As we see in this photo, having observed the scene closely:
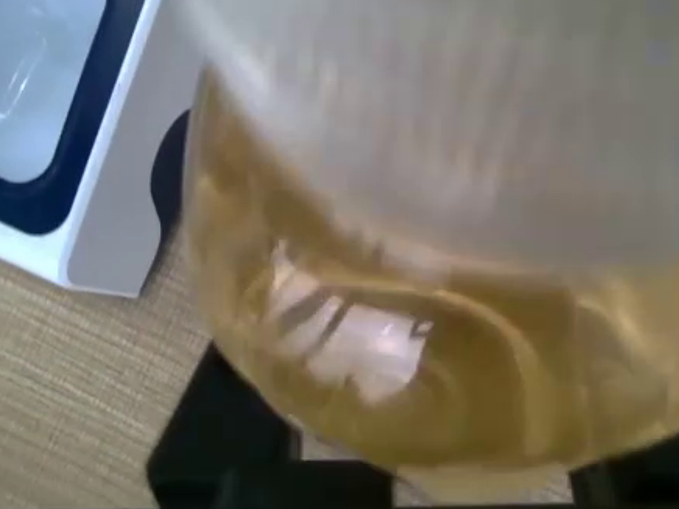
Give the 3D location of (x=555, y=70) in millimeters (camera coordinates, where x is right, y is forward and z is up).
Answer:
(70, 158, 59)

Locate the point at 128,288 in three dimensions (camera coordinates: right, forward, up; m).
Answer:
(-0.070, 0.175, -0.011)

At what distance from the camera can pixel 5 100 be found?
133mm

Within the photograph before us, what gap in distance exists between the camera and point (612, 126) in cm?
15.3

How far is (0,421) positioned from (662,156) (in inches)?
9.39

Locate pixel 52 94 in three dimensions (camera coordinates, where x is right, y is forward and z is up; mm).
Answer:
(-73, 133, 41)

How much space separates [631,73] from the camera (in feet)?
0.50

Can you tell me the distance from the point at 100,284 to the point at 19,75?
0.205ft

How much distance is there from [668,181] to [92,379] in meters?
0.20

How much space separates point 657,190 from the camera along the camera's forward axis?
0.15 metres

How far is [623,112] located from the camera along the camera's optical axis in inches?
6.03

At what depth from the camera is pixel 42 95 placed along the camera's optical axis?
13.3 cm

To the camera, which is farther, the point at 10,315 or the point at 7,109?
the point at 10,315

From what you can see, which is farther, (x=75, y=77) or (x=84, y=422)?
(x=84, y=422)

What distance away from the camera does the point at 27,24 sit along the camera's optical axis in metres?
0.13

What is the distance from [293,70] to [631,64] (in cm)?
10.9

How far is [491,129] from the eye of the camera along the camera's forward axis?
0.526ft

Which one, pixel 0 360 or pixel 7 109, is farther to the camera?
pixel 0 360

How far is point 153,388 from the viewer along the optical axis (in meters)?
0.18

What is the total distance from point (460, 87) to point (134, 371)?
146 millimetres
